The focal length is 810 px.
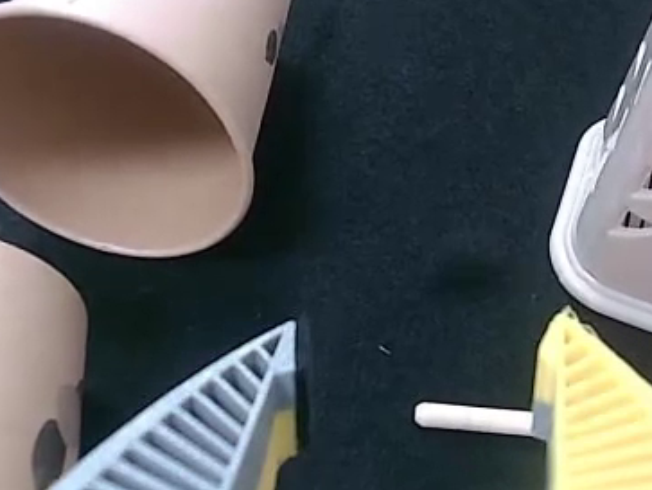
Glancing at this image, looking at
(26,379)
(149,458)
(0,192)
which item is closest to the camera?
(149,458)

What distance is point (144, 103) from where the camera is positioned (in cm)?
23.4

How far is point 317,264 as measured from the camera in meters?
0.215

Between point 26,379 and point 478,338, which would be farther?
point 478,338

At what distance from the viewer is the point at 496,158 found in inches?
9.35

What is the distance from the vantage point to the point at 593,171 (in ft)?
0.716

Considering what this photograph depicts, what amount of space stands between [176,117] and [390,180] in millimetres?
64

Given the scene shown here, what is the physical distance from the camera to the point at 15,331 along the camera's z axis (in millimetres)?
150

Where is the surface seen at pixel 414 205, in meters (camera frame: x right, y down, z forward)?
(0.025, -0.011, 0.227)

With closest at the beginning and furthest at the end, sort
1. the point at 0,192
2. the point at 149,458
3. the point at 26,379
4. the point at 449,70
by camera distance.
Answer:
the point at 149,458, the point at 26,379, the point at 0,192, the point at 449,70

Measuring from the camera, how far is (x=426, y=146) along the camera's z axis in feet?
0.783

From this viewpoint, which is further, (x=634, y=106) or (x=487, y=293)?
(x=487, y=293)

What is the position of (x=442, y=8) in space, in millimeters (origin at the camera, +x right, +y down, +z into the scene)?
(40, -81, 273)

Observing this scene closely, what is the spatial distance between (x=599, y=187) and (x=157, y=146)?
0.389 ft

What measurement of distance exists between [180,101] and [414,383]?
0.105m

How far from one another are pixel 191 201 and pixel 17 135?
4.5 centimetres

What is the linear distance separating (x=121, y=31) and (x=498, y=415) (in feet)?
0.387

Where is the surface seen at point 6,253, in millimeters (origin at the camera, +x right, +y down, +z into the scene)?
(-61, 2, 158)

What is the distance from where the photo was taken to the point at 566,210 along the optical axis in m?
0.222

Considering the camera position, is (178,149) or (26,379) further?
(178,149)

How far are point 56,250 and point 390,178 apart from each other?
92 mm

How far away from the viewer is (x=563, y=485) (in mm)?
95

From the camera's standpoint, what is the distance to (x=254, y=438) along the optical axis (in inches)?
4.09
